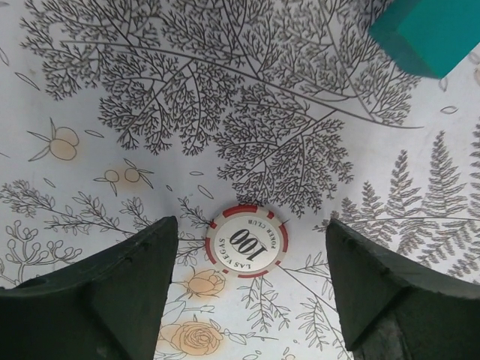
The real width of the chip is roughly 4 centimetres.
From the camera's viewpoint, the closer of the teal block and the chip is the teal block.
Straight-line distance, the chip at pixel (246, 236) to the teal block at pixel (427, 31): 11 centimetres.
